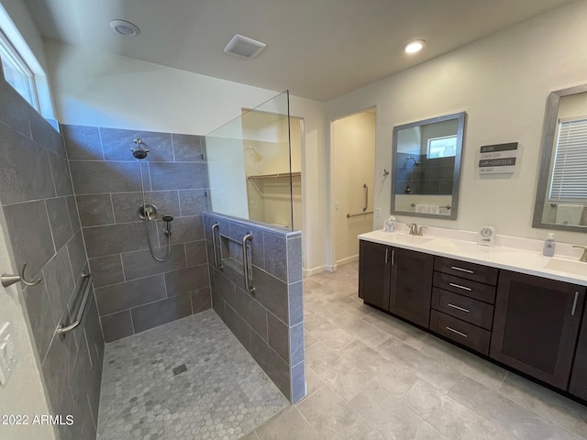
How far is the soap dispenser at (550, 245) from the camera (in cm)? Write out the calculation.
Edge pixels: (551, 233), (547, 256)
Actual size: about 18.2 cm
Apparent size = sqrt((551 - 547)^2 + (256 - 233)^2) = 23 px
Focal length: about 230 px
Depth = focal length * actual size / apparent size = 230 * 18.2 / 23 = 182.0 cm
